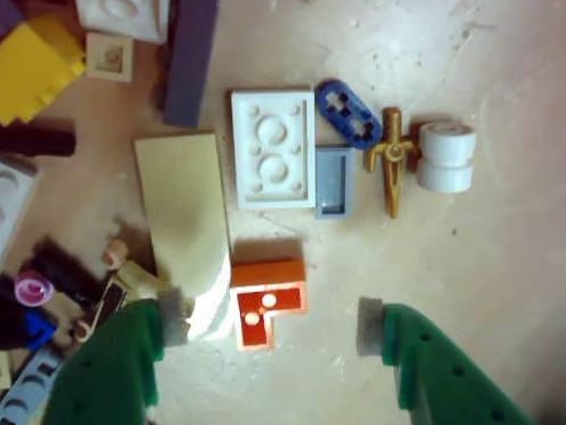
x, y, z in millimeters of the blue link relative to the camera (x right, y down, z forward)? (23, -38, 152)
